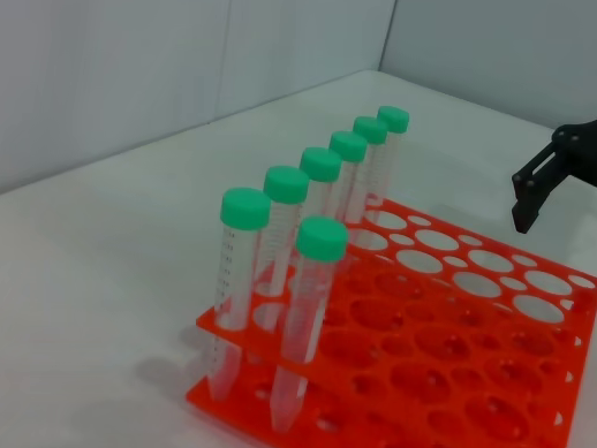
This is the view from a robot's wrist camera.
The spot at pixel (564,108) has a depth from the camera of 87.8 cm.
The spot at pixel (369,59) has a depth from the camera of 94.3 cm.
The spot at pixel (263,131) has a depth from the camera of 68.8 cm.
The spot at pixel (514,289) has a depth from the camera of 41.8 cm.
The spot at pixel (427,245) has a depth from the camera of 43.6 cm.
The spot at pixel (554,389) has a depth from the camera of 33.3 cm.
